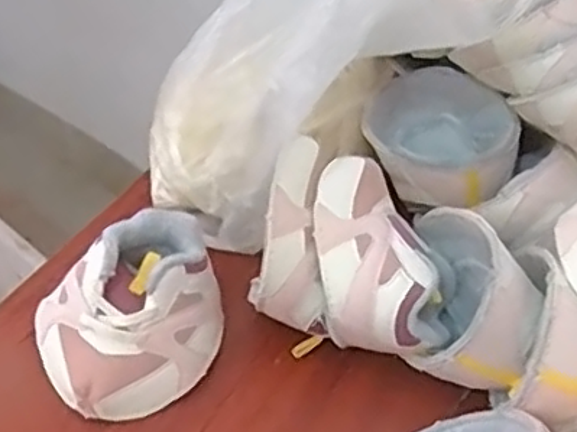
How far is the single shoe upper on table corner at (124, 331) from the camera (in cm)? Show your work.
Edge pixels: (136, 213), (136, 420)
Real size ≈ 13.2 cm
Apparent size = 420 − 213 = 207 px
Focal length ≈ 820 px
Distance from the camera = focal length × real size / apparent size = 820 × 13.2 / 207 = 52.3 cm
